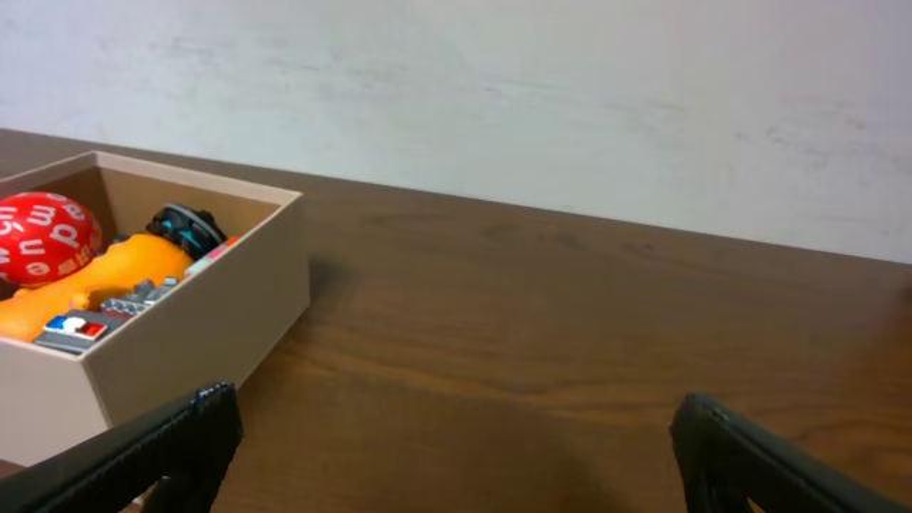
Of the red ball and the box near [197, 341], the fingertips are closer to the box.
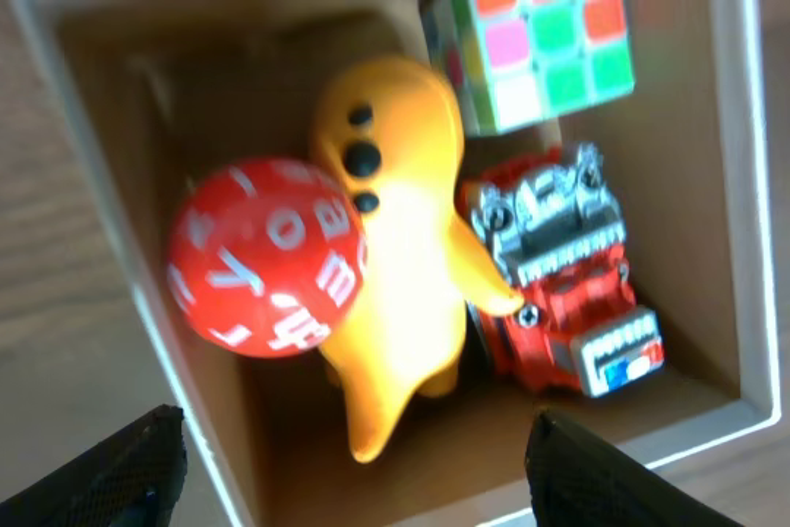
Of the multicoloured cube near [531, 56] and the red car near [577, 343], the fingertips are closer to the red car.
